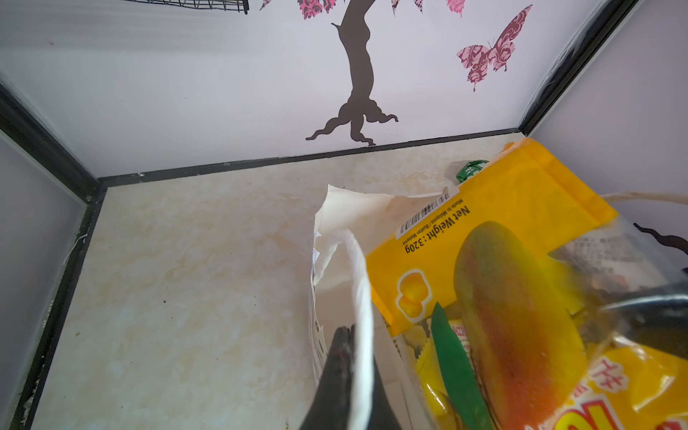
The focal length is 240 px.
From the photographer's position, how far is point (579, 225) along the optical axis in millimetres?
92

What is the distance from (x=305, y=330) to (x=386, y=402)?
0.352 m

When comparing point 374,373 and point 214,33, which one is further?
point 214,33

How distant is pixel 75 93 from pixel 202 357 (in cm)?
44.0

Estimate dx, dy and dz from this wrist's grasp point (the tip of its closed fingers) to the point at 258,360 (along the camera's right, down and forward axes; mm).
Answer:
(-127, 158, 253)

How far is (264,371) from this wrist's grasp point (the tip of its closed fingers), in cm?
32.1

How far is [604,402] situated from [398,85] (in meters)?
0.591

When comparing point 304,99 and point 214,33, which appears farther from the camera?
point 304,99

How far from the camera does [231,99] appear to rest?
0.472 m

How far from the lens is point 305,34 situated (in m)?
0.435

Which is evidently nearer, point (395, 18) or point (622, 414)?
point (622, 414)

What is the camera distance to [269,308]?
388 millimetres

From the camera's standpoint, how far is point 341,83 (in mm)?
525

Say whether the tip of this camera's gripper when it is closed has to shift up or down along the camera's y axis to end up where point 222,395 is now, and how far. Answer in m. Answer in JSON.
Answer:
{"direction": "down", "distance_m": 0.186}

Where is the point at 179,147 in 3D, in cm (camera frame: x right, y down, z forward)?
(-34.9, -11.8, 50.3)

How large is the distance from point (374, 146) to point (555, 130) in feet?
1.889

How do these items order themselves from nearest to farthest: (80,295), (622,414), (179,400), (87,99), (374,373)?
(374,373) < (622,414) < (179,400) < (80,295) < (87,99)

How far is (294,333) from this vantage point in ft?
1.225

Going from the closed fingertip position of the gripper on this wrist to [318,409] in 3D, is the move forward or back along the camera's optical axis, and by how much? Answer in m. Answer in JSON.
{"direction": "back", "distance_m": 0.037}

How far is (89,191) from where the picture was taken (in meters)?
0.473

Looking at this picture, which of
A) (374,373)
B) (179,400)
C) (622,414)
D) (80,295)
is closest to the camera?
(374,373)

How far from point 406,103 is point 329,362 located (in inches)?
25.24

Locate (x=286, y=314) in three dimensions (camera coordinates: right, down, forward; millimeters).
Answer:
(-96, 162, 387)

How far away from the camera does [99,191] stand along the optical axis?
1.562 feet

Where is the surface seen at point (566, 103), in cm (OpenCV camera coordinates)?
(64.9, -28.6, 70.6)

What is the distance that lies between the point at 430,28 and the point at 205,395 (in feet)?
2.341

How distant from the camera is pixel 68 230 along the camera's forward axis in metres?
0.434
